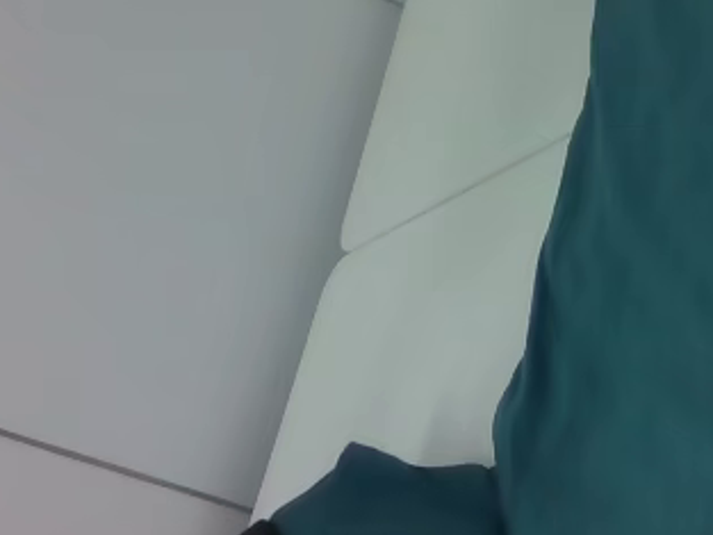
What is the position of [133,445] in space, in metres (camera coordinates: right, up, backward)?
(-0.148, -0.118, -0.963)

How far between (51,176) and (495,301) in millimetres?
382

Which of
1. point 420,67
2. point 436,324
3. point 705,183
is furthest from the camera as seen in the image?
point 420,67

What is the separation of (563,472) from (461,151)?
0.303 meters

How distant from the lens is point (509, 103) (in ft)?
2.486

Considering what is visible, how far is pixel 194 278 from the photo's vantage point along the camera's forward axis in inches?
38.65

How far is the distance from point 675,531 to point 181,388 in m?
0.553

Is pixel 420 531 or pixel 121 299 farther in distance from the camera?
pixel 121 299

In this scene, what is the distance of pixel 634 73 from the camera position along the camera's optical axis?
0.623 meters

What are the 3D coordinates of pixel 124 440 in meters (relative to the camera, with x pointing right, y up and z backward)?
(-0.154, -0.115, -0.961)

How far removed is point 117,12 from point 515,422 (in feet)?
1.711

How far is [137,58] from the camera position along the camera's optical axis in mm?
977

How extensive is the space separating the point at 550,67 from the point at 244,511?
0.422 metres

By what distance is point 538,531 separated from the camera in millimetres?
540

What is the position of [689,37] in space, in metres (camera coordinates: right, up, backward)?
(0.145, 0.100, -0.589)

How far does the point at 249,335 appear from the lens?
0.996m

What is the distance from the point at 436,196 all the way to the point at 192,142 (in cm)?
24.1

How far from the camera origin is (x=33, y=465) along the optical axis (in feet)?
3.077

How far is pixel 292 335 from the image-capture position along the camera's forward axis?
1005mm

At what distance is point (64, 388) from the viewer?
37.27 inches

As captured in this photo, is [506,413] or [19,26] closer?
[506,413]

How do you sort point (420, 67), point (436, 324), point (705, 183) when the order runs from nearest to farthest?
point (705, 183), point (436, 324), point (420, 67)

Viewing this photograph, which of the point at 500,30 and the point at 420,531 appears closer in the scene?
the point at 420,531
